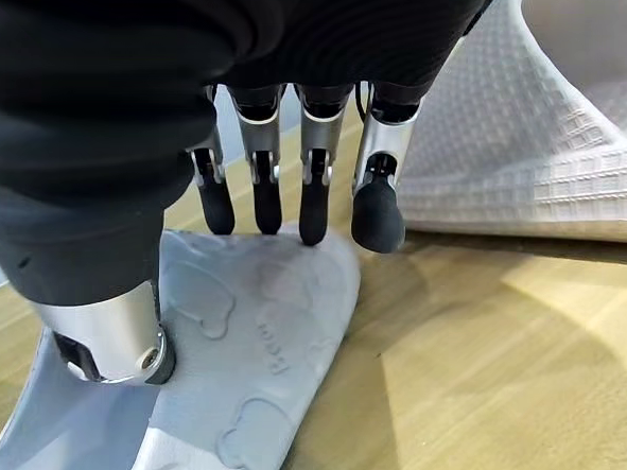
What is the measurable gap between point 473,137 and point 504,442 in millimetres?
128

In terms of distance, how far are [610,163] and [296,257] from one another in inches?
4.69

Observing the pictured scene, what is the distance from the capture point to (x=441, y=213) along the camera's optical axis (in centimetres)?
17.2

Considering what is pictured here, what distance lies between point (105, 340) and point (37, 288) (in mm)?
19

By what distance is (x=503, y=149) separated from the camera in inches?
6.10

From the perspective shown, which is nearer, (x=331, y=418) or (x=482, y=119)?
(x=331, y=418)

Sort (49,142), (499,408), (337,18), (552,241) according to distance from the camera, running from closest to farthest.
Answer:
(49,142) → (337,18) → (499,408) → (552,241)

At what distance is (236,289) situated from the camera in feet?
0.42

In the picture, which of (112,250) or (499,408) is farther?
(499,408)

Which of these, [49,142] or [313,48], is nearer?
[49,142]

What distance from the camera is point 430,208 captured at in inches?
6.95

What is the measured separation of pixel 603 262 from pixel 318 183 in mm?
113

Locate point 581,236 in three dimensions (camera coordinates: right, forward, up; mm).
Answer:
(105, 137, -1)

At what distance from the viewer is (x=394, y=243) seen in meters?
0.12

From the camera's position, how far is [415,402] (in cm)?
11.4

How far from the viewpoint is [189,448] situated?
93 mm

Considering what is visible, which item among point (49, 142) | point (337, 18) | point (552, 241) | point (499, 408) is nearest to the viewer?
point (49, 142)

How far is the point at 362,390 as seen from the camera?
0.12 meters

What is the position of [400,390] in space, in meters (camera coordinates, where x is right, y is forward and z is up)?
(0.031, 0.119, -0.056)

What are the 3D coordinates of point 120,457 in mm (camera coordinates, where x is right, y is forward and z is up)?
(-66, 108, -76)

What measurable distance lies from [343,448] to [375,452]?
0.01 m

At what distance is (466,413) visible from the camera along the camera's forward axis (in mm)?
106

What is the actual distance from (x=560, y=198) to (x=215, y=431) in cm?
15.1
